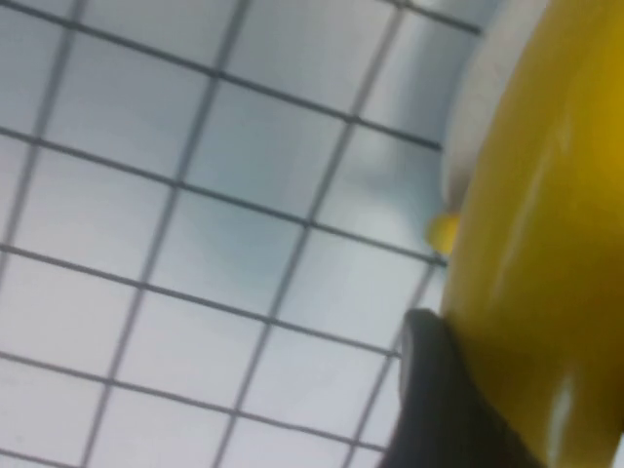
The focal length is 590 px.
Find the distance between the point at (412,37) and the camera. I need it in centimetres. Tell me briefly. The point at (412,37) sits 20.1 centimetres from the camera.
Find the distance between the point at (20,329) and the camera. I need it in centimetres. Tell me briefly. The point at (20,329) sits 22.0 centimetres from the camera.
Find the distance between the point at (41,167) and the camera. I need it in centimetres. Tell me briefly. The point at (41,167) sits 20.8 centimetres from the camera.
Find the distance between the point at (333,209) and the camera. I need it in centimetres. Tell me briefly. The point at (333,209) sits 21.4 centimetres from the camera.
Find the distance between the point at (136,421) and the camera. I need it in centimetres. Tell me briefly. The point at (136,421) sits 23.0 centimetres from the camera.
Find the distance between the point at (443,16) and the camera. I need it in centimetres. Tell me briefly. The point at (443,16) sits 19.9 centimetres from the camera.
